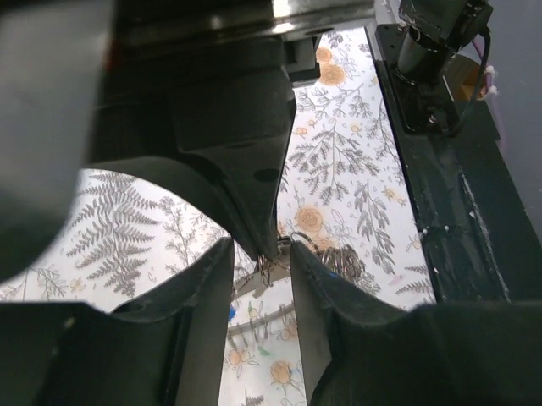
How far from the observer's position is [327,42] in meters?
0.49

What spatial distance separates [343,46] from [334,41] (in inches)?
0.67

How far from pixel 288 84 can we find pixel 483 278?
35.8cm

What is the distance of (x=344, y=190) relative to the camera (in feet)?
1.24

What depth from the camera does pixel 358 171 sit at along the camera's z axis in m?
0.39

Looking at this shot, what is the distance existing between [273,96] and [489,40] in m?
0.41

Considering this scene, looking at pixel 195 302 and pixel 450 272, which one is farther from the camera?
pixel 450 272

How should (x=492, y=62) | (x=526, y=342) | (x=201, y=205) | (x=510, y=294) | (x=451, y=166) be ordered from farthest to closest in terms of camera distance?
(x=492, y=62) > (x=451, y=166) > (x=510, y=294) > (x=201, y=205) > (x=526, y=342)

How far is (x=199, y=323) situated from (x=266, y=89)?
50mm

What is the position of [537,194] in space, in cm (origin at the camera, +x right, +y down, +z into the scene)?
(31.0, -1.3, 37.2)

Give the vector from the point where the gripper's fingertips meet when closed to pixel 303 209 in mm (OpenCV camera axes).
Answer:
(45, -14, 218)

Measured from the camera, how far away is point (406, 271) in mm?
335

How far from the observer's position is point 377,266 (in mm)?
338

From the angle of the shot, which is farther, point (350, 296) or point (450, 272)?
point (450, 272)

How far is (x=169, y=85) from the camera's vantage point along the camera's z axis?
0.06m

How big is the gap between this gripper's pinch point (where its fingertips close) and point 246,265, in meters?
0.20

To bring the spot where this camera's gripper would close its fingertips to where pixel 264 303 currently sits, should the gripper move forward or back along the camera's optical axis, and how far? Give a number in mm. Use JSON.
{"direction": "forward", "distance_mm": 174}

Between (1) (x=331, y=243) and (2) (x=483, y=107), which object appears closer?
(1) (x=331, y=243)

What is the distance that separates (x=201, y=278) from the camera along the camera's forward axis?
9.5 cm

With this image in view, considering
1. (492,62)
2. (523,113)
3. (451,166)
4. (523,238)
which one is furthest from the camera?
(492,62)

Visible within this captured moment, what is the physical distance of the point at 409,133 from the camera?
0.41 meters

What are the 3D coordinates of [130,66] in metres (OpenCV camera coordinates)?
(-0.024, -0.026, 0.060)

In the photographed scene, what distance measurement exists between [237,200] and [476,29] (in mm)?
370

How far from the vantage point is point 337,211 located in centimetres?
36.6

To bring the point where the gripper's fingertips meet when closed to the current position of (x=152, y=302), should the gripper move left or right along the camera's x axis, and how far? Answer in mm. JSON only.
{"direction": "left", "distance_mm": 25}

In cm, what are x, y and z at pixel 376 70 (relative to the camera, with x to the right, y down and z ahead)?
(15.7, -19.0, 46.3)

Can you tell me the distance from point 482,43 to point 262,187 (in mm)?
539
